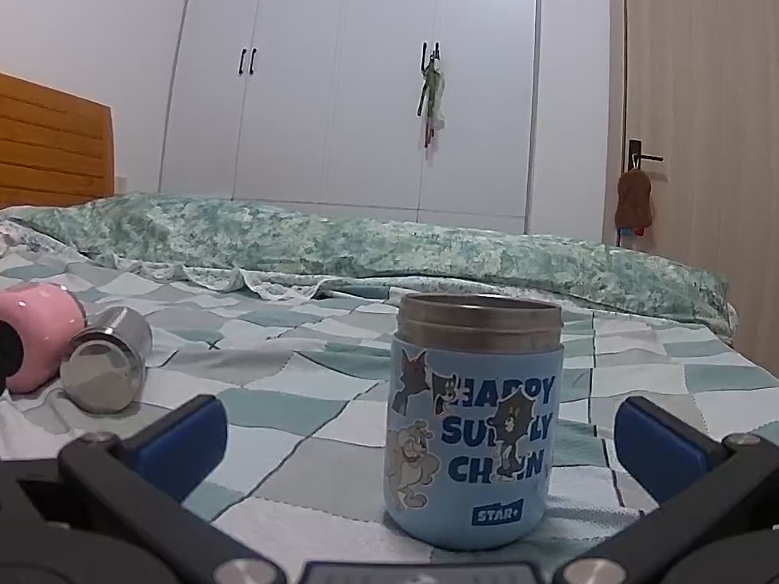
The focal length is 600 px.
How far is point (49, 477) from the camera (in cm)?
7.5
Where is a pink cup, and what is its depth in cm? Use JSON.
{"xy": [26, 335], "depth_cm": 37.4}
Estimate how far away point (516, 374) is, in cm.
24.6
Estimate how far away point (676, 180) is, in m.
2.196
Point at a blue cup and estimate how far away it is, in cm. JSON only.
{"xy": [474, 427], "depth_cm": 24.1}
